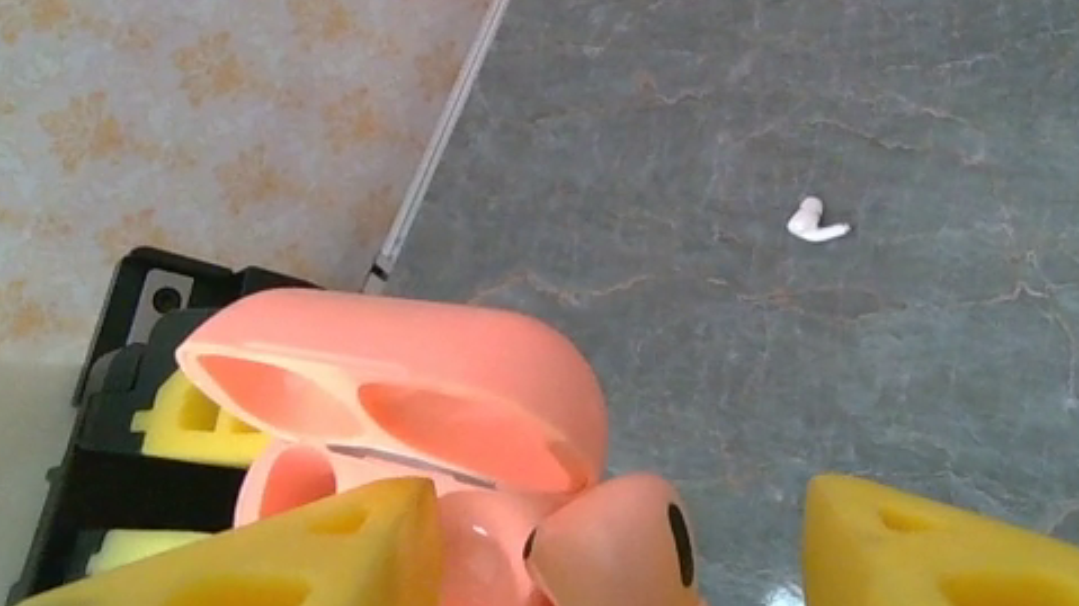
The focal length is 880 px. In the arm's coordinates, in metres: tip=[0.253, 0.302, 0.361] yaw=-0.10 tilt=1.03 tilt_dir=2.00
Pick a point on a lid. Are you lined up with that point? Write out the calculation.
Lid: at (480, 393)
Where the gripper would land if lowered straight down: (620, 515)
Error right in the image ≈ -0.003 m
Error up in the image ≈ 0.011 m
Image right, in the arm's axes = (cos(yaw), sin(yaw)) = (cos(-0.10), sin(-0.10)) = (0.995, -0.100)
Image up, in the arm's axes = (-sin(yaw), cos(yaw)) = (0.100, 0.995)
Move = error right · image right + error up · image up = -0.003 · (0.995, -0.100) + 0.011 · (0.100, 0.995) = (-0.002, 0.011) m
New position = tip + move = (0.253, 0.302) + (-0.002, 0.011) = (0.251, 0.313) m
Length of the move = √((-0.002)² + 0.011²) = 0.011 m
Lined up (within 0.02 m)? 0.011 < 0.02, so yes
